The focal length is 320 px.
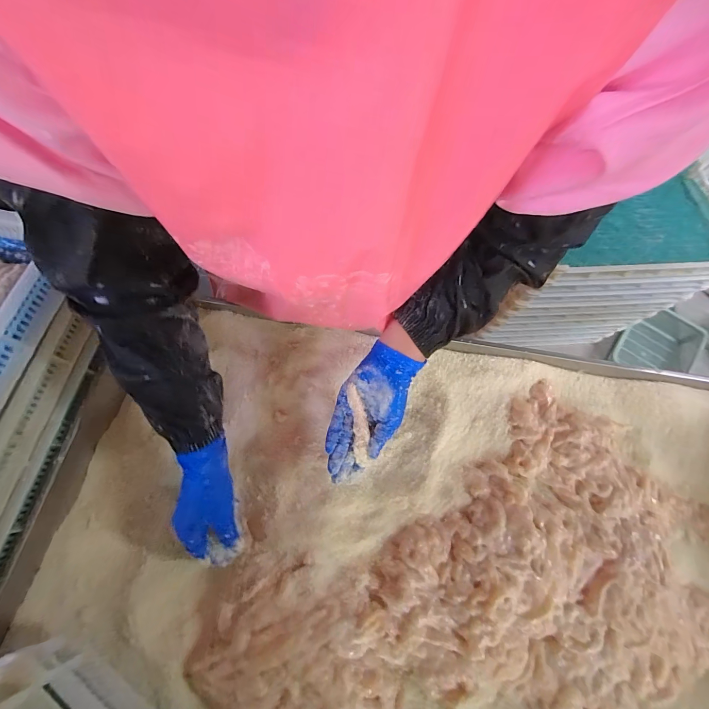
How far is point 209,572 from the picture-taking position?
440 millimetres

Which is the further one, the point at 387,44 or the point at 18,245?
the point at 18,245

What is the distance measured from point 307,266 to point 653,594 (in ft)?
1.87

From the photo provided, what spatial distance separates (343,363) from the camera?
0.50 meters

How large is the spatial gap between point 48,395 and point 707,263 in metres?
1.39

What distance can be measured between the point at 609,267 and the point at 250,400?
38.13 inches

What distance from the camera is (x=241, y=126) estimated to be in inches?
7.02

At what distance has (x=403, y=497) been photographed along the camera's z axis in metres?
0.45

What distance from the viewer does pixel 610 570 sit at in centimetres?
41.1

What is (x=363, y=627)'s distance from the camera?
1.257 ft

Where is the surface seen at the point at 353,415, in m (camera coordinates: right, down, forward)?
(-0.002, 0.080, 0.424)

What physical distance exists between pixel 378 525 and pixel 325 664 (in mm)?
155

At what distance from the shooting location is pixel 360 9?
0.14 metres

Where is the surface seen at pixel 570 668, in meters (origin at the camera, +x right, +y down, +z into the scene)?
(0.259, 0.376, 0.389)

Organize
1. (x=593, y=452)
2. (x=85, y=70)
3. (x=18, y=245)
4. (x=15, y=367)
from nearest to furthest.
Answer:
(x=85, y=70), (x=15, y=367), (x=18, y=245), (x=593, y=452)

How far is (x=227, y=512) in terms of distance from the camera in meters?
0.38

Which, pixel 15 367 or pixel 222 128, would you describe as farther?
pixel 15 367

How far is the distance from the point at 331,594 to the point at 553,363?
0.47m

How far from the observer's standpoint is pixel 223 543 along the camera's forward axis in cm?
39.0

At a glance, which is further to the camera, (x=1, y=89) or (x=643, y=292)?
(x=643, y=292)

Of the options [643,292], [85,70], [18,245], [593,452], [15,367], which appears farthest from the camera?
[643,292]

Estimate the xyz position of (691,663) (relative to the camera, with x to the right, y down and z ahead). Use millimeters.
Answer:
(416, 381, 400)

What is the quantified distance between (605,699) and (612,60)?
24.08 inches
